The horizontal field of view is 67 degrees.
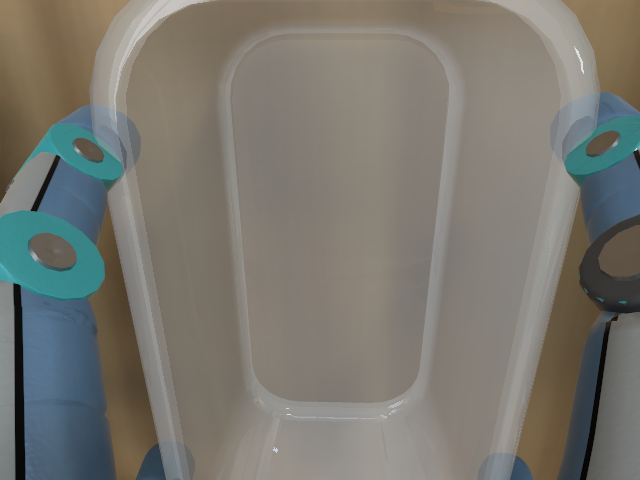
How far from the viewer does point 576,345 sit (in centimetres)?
17.8

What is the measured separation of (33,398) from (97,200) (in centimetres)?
3.8

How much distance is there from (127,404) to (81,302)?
15.8 cm

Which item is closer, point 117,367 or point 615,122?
point 615,122

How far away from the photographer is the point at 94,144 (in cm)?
8.6

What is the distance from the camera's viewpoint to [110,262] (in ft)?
0.554

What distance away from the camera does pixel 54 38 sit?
0.137 m

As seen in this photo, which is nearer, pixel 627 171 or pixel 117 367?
pixel 627 171

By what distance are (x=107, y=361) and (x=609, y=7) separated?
0.204 metres

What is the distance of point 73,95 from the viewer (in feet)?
0.473

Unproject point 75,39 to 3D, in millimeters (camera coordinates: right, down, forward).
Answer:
(-70, -57, 137)

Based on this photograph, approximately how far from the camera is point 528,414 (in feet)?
0.633

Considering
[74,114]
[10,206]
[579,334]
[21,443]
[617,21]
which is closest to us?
[21,443]

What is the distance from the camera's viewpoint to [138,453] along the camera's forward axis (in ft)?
0.691

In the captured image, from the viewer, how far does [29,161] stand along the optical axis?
0.253 ft

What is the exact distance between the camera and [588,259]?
64 millimetres

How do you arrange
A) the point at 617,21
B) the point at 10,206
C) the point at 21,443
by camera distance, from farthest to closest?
the point at 617,21 → the point at 10,206 → the point at 21,443

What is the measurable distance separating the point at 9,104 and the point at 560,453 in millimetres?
241

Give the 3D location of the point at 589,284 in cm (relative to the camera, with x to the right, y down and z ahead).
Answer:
(3.4, 0.6, 6.1)

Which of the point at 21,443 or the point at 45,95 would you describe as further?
the point at 45,95

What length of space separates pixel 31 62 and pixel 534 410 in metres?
0.214

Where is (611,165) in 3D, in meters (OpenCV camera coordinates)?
(0.046, -0.012, 0.075)
